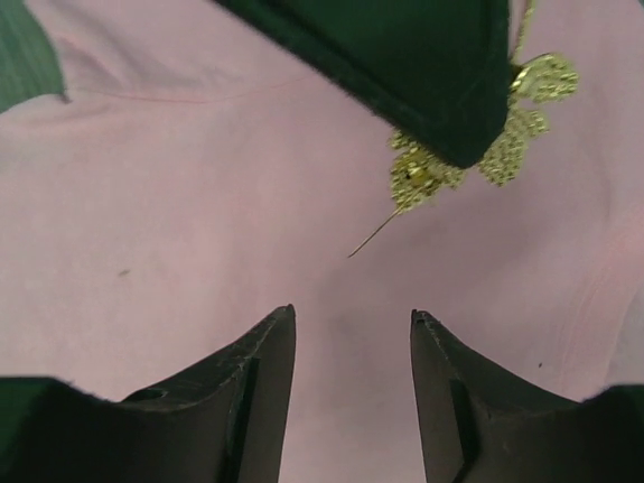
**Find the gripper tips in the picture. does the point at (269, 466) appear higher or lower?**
lower

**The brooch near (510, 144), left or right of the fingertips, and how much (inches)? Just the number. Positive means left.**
-1.3

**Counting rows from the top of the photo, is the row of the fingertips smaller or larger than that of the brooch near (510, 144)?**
larger

